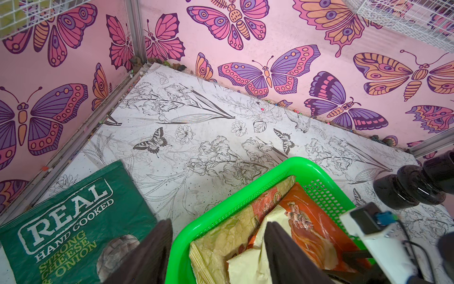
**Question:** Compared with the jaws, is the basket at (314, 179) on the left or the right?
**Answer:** right

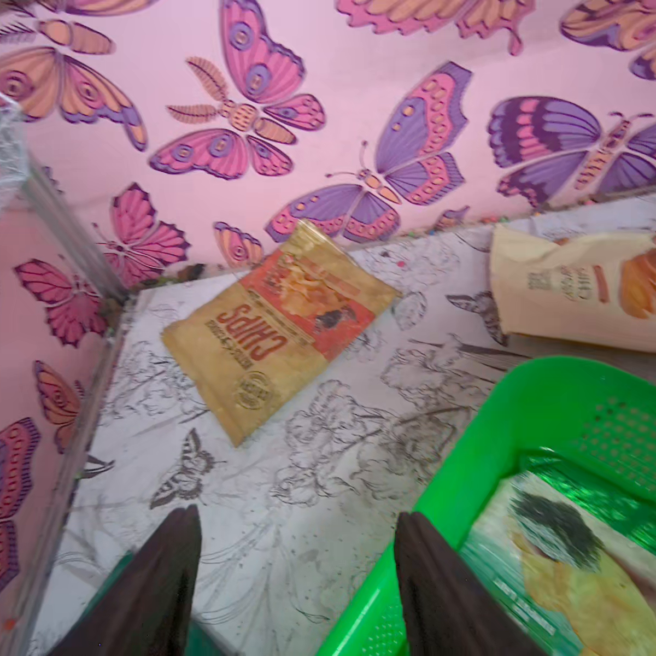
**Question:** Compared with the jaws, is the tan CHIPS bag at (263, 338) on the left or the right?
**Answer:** left

